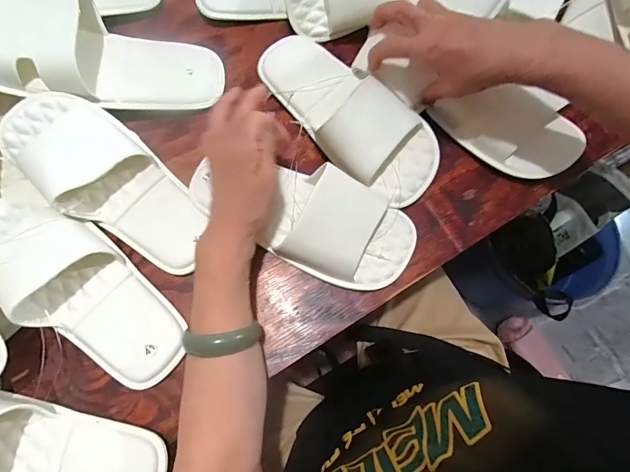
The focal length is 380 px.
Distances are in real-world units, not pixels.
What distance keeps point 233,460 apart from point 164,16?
1.650ft

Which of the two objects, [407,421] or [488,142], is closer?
[407,421]

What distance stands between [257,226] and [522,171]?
0.291 meters

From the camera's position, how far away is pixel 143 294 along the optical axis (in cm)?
36.7

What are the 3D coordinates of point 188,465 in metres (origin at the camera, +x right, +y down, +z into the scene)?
(-0.098, 0.179, 0.292)

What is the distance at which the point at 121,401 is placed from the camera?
1.162ft

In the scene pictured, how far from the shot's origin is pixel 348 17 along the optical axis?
1.403ft

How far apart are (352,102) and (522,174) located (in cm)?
20.0

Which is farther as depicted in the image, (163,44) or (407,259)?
(163,44)

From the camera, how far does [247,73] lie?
455mm

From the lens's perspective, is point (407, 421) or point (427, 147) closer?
point (407, 421)

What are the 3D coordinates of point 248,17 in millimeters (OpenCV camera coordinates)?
(-83, -273, 469)

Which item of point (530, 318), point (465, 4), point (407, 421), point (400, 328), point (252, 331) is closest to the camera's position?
point (407, 421)

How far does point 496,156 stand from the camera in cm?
40.5

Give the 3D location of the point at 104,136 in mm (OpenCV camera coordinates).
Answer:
(-206, -97, 369)

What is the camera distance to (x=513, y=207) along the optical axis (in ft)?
1.350

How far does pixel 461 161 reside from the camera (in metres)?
0.422

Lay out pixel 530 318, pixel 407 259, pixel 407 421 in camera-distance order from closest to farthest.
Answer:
pixel 407 421 → pixel 407 259 → pixel 530 318

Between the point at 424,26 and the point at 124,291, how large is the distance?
37.9 centimetres

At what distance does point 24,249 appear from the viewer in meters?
0.338

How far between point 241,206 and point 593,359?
110.0 cm

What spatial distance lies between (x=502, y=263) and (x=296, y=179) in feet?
1.814

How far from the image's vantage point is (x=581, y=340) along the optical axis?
1.003m
